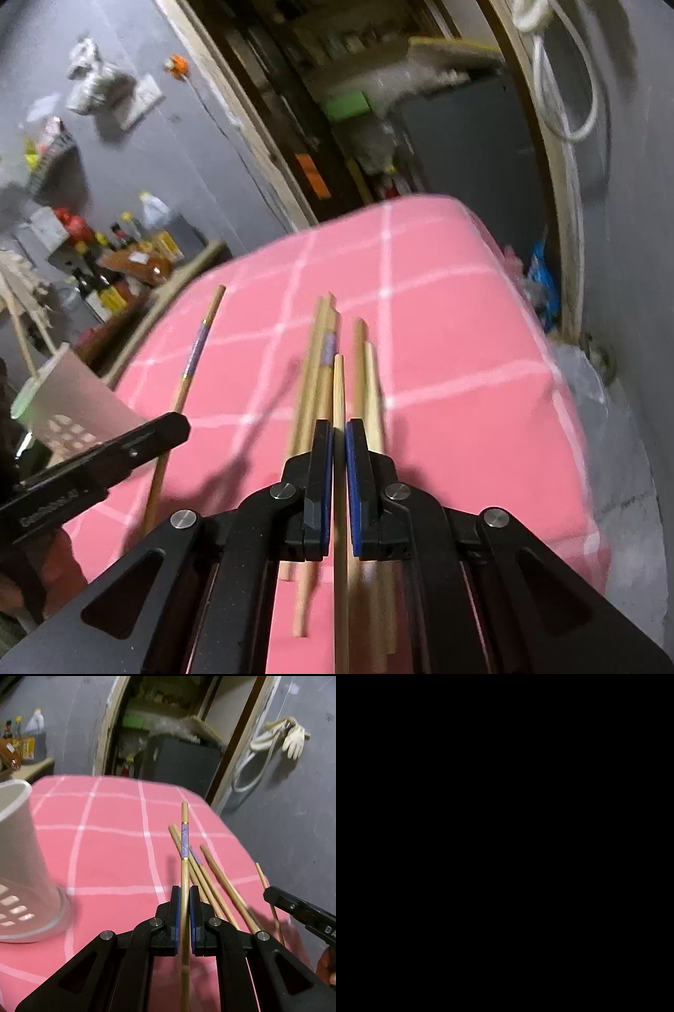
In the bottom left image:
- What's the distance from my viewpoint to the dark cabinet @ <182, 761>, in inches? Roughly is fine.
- 41 in.
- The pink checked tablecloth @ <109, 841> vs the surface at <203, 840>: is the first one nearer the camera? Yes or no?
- yes
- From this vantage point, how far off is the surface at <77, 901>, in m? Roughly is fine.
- The surface at <77, 901> sits about 0.14 m away.
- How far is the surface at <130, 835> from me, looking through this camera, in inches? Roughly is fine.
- 9 in or so.
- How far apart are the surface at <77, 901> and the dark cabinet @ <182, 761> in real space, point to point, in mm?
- Estimated: 1128 mm.
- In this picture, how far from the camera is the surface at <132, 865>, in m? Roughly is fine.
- Looks like 0.20 m.
